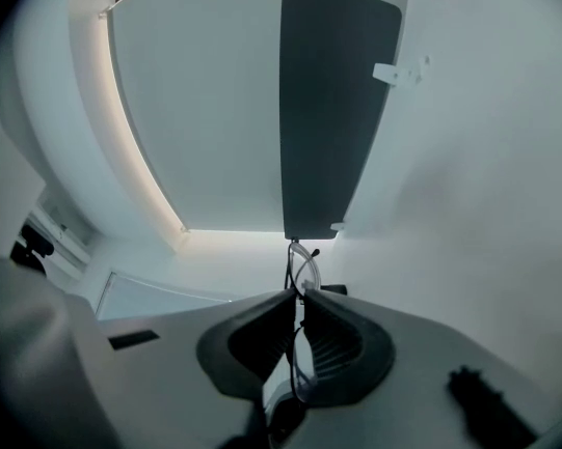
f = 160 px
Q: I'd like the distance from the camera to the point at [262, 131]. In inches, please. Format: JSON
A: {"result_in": 21.8}
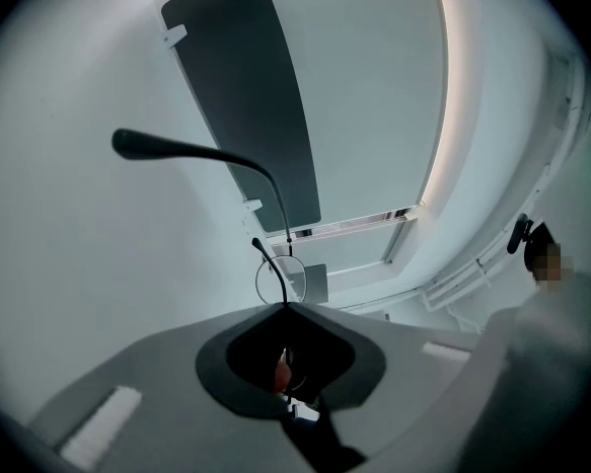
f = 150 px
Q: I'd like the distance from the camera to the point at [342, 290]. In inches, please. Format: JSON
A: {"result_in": 63.2}
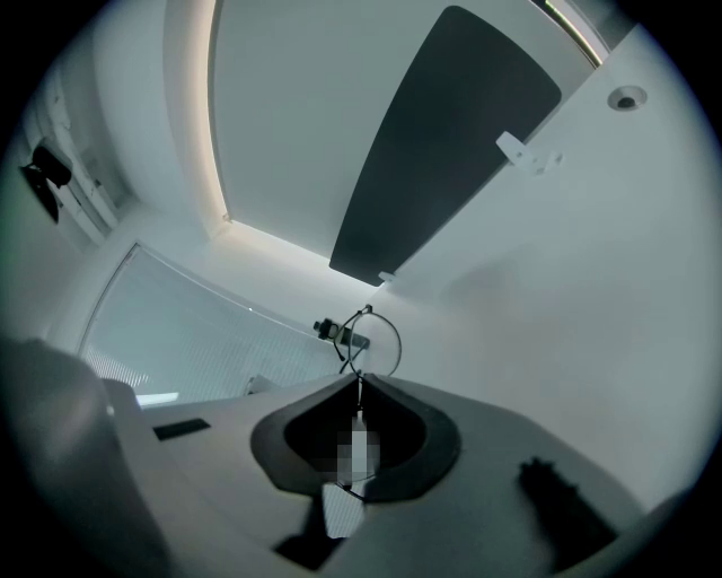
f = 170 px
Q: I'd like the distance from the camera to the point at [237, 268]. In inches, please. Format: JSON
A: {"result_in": 32.8}
